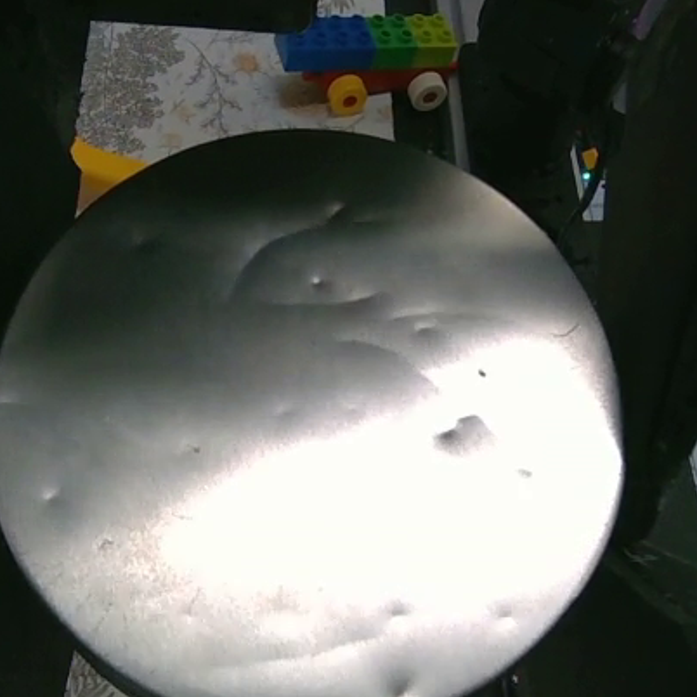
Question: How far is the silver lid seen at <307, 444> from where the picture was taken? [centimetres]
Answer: 9.2 cm

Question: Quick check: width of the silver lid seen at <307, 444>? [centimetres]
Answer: 8.0 cm

